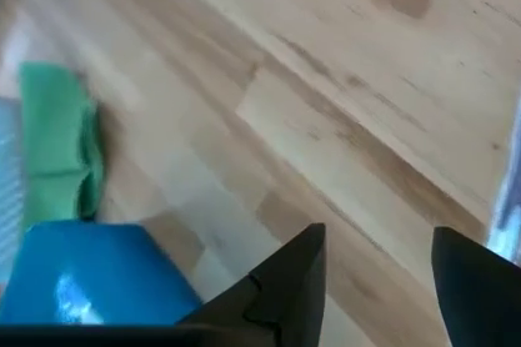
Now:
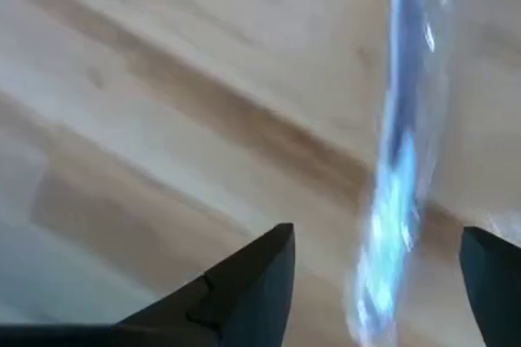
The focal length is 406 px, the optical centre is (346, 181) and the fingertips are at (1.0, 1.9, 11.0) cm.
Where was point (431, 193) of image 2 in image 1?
out of view
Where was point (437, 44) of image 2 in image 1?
out of view
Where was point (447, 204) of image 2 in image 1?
out of view
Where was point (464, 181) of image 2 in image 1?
out of view
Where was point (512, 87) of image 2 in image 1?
out of view
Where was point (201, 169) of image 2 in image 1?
[368, 205]
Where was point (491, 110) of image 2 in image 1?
out of view
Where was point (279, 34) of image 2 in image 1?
[438, 125]
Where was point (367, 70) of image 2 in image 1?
[495, 159]
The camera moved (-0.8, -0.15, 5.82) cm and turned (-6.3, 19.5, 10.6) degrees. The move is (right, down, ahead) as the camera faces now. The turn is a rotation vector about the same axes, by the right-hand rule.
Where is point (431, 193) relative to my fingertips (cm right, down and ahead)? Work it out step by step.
Match in image 1: out of view, so can't triangulate
Depth ~ 13.1 cm
Right of the camera = (x - centre x) * depth / focal length = (431 - 346) * 13.1 / 406 = 2.7 cm
Down from the camera = (y - centre y) * depth / focal length = (193 - 181) * 13.1 / 406 = 0.4 cm
Offset = (right, down, depth) - fingertips = (2.7, 0.4, 13.1) - (1.0, 1.9, 11.0) = (1.7, -1.5, 2.1) cm
If I closed now, would that point be between the fingertips? no
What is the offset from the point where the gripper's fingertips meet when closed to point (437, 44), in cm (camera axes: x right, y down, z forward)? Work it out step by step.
Match in image 1: out of view, so can't triangulate
Depth ~ 12.1 cm
Right of the camera = (x - centre x) * depth / focal length = (437 - 346) * 12.1 / 406 = 2.7 cm
Down from the camera = (y - centre y) * depth / focal length = (44 - 181) * 12.1 / 406 = -4.1 cm
Offset = (right, down, depth) - fingertips = (2.7, -4.1, 12.1) - (1.0, 1.9, 11.0) = (1.7, -6.0, 1.1) cm
If I closed now, would that point be between the fingertips? no
